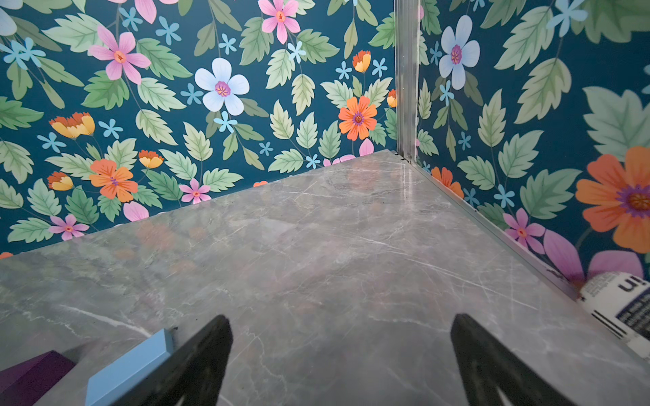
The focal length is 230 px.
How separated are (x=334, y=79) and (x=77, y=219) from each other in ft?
1.842

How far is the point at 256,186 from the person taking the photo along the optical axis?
49.5 centimetres

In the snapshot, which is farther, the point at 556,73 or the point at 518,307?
the point at 556,73

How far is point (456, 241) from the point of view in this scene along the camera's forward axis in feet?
0.921

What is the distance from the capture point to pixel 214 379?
8.5 cm

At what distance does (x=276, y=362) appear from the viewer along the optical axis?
0.203m

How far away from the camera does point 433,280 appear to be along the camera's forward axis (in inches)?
9.53

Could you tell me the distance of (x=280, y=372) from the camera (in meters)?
0.196

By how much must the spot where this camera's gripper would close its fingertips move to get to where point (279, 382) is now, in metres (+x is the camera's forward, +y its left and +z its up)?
(0.095, 0.047, -0.091)

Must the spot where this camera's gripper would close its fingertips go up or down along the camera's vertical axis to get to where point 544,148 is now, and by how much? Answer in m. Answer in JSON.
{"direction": "up", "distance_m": 0.105}

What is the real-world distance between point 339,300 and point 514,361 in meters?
0.187

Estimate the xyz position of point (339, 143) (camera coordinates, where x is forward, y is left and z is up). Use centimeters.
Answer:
(50.6, -2.3, 11.6)

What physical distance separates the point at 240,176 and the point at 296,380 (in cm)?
38.2

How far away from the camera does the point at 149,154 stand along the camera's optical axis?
42.5 cm

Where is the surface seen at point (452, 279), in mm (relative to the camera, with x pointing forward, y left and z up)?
(240, -130, -78)

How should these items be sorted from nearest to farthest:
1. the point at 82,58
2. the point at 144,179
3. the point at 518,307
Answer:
the point at 518,307 → the point at 82,58 → the point at 144,179

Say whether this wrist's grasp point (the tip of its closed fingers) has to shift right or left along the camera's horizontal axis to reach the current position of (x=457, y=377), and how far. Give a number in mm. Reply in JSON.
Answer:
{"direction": "right", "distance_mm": 92}

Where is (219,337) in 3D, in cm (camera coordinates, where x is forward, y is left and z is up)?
(8.7, 4.2, -4.9)

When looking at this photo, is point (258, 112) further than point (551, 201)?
Yes

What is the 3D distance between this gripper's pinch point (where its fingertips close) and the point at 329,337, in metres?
0.136

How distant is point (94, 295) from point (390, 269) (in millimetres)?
393

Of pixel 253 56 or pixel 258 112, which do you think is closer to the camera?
pixel 253 56

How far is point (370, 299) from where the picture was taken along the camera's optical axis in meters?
0.235

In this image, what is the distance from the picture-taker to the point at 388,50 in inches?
17.79

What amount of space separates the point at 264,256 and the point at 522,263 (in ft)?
0.993

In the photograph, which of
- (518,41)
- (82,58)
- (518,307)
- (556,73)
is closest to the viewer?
(518,307)

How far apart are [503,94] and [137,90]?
0.552 metres
